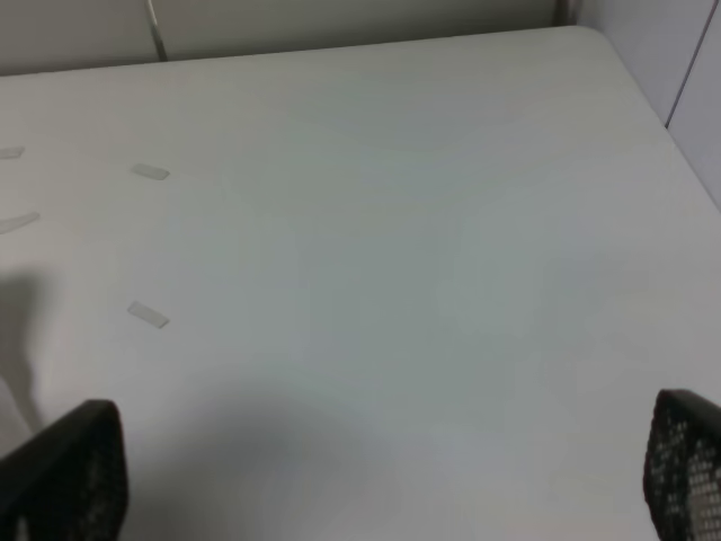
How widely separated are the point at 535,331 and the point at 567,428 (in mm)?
70

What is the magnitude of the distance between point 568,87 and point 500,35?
104mm

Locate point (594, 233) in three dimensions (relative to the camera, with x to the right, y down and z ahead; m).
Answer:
(0.170, -0.028, 0.508)

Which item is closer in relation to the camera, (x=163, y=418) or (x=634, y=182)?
(x=163, y=418)

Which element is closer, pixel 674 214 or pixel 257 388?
pixel 257 388

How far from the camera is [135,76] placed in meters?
0.66

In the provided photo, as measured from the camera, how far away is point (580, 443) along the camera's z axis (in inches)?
15.49

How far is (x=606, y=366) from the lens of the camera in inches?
16.84

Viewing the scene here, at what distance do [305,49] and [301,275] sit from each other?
324 millimetres

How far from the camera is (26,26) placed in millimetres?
648

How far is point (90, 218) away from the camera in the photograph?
529 mm

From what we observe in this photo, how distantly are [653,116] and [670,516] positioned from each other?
0.56m

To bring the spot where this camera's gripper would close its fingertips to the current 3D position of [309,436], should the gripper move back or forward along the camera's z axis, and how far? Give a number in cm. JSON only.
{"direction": "forward", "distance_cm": 28.1}

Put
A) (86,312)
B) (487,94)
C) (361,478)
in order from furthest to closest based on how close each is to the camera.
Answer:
(487,94), (86,312), (361,478)

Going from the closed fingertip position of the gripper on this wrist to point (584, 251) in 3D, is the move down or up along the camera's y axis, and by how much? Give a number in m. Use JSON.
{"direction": "up", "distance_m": 0.044}

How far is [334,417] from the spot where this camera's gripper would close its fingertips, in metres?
0.29

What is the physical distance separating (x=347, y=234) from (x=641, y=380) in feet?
0.73

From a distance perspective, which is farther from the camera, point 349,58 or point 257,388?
point 349,58

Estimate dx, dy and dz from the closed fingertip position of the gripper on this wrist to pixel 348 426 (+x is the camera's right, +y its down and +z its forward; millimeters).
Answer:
(-11, 61, 284)

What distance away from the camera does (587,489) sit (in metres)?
0.38

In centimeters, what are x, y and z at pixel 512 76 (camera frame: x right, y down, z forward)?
(14.0, -18.3, 64.9)

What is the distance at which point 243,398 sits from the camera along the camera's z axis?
416 mm

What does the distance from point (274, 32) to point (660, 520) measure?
65.3 cm

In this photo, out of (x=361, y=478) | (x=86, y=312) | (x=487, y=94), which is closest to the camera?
(x=361, y=478)

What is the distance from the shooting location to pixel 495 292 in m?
0.47

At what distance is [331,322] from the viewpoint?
1.495 ft

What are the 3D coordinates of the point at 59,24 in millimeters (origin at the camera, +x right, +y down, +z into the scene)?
(-285, -232, 652)
